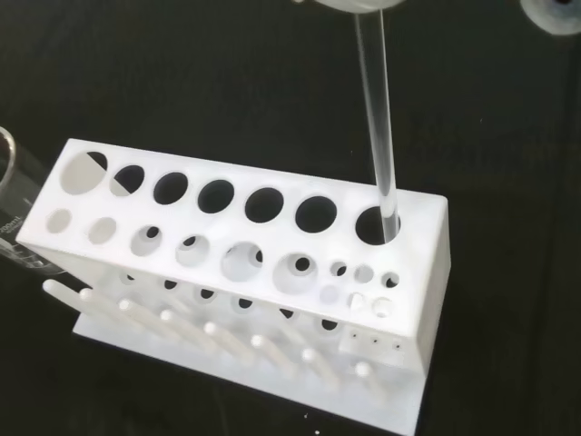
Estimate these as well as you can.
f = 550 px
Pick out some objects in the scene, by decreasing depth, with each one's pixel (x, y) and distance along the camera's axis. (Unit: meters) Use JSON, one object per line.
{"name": "glass beaker", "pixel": [22, 177], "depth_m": 0.345}
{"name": "white test tube rack", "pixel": [282, 284], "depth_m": 0.278}

